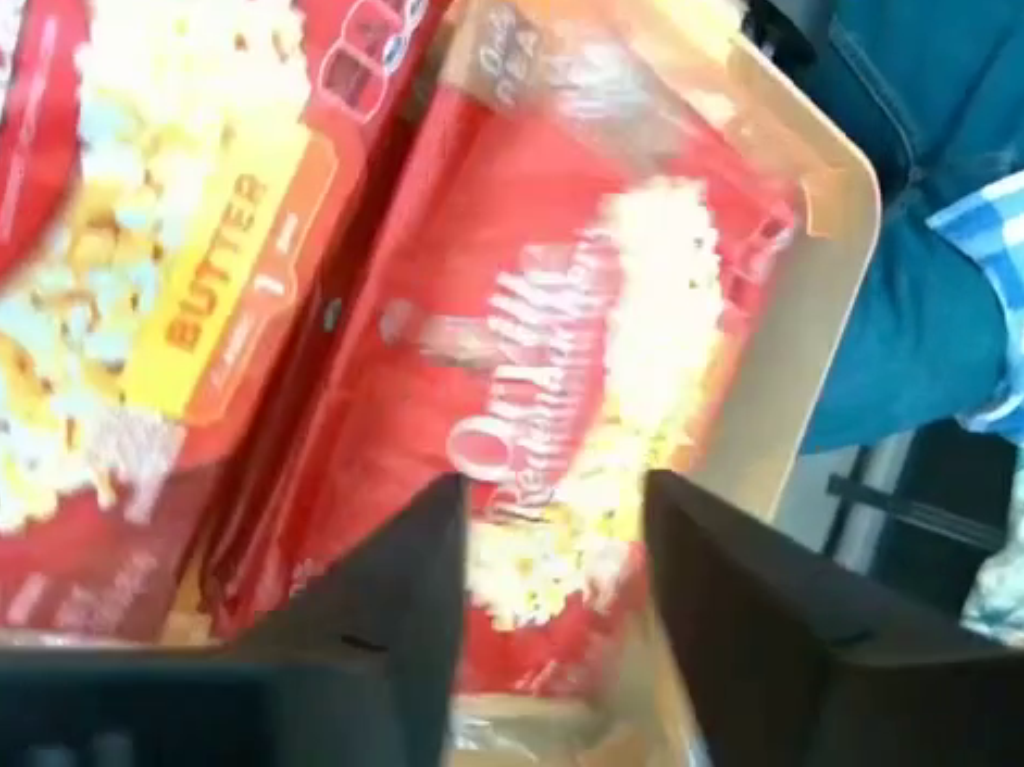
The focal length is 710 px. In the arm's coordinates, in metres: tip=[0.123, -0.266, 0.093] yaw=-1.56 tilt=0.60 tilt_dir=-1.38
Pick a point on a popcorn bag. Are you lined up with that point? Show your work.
Popcorn bag: at (590, 224)
Where the gripper would land if lowered vertically: (397, 423)
Gap right in the picture ~ 0.045 m
Gap up in the picture ~ 0.042 m
Picture right, in the arm's axes = (cos(yaw), sin(yaw)) = (cos(-1.56), sin(-1.56)) = (0.011, -1.000)
Picture up, in the arm's axes = (-sin(yaw), cos(yaw)) = (1.000, 0.011)
Move = gap right * picture right + gap up * picture up = 0.045 * (0.011, -1.000) + 0.042 * (1.000, 0.011) = (0.042, -0.045) m
Target = tip + move = (0.123, -0.266) + (0.042, -0.045) = (0.165, -0.311) m
Length of the move = sqrt(0.042**2 + (-0.045)**2) = 0.062 m
Lined up (within 0.02 m)? 0.062 >= 0.02, so no
